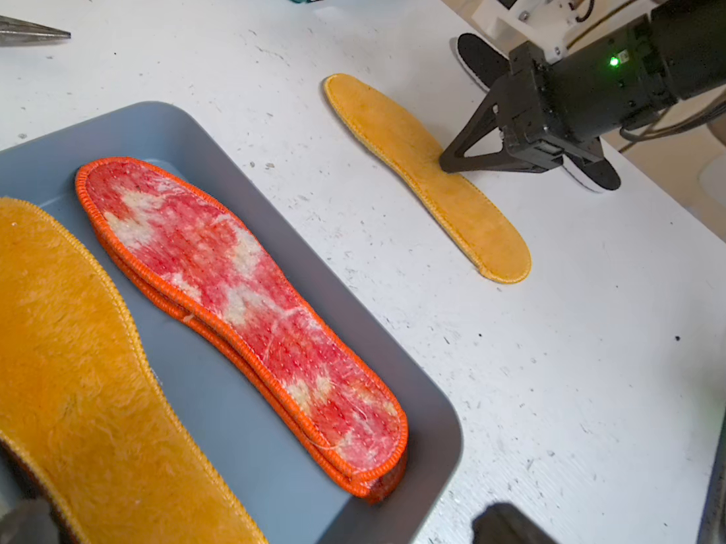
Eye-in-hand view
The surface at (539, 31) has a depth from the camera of 36.4 centimeters.
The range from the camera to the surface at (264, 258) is 26.3 centimeters.
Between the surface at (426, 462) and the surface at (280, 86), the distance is 30.8 centimeters.
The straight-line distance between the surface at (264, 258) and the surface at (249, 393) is 7.6 centimeters.
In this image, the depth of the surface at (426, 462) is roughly 25.0 centimeters.
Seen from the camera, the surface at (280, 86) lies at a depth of 39.0 centimeters.
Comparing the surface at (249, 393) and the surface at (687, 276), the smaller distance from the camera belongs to the surface at (249, 393).
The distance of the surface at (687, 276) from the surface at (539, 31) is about 29.2 centimeters.
